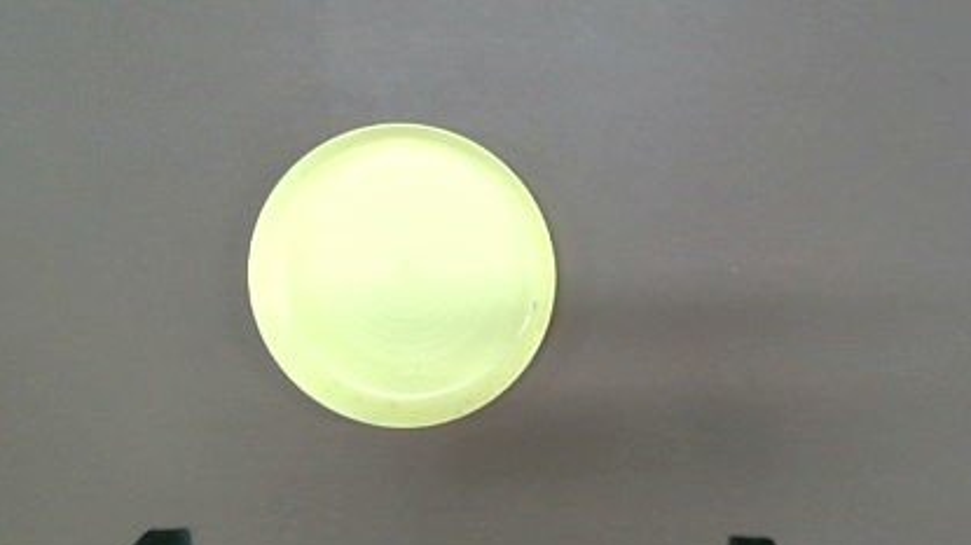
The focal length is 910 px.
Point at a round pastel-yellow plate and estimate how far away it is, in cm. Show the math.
Location: (398, 267)
Edge pixels: (249, 276), (555, 276)
Apparent size = 555 − 249 = 306 px
Actual size ≈ 18.7 cm
Depth = focal length × actual size ÷ apparent size = 910 × 18.7 ÷ 306 = 55.6 cm
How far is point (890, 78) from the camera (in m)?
0.55
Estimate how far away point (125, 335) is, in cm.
56.8
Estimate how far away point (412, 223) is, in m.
0.56
